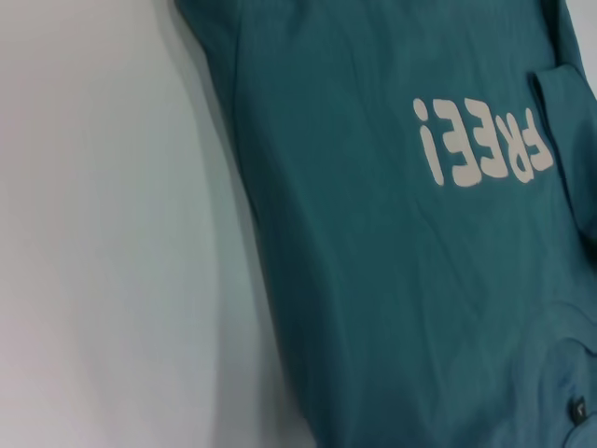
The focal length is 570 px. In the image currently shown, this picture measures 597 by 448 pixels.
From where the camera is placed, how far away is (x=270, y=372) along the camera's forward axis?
0.677 ft

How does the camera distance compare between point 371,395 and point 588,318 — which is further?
point 588,318

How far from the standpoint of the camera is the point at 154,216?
19.0 cm

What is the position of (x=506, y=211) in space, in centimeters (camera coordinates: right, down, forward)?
(13.5, -1.0, 36.2)

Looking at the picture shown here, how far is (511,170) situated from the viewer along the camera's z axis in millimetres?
386

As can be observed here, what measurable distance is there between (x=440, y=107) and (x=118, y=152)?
21.9 centimetres

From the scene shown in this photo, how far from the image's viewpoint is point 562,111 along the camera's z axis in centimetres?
47.6

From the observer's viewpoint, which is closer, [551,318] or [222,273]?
[222,273]

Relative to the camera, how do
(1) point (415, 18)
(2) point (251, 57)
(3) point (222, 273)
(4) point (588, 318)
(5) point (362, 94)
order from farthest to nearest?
(4) point (588, 318) > (1) point (415, 18) > (5) point (362, 94) > (2) point (251, 57) > (3) point (222, 273)

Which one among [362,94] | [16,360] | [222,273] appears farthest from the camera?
[362,94]

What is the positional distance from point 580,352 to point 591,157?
6.83 inches

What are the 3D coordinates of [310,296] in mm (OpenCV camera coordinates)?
(7, 26, 213)

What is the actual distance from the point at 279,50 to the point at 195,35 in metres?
0.041

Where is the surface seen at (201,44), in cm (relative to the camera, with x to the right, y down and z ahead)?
(-3.6, -7.2, 22.6)

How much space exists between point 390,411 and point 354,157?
0.113 m

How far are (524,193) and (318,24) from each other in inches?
7.77

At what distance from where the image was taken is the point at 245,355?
0.200m

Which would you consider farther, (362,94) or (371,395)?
(362,94)

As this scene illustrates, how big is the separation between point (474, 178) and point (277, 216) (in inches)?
6.85

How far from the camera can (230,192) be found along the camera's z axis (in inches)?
8.49

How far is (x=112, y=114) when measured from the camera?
189mm

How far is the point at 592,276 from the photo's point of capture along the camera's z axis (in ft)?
1.415

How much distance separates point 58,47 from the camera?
183 millimetres
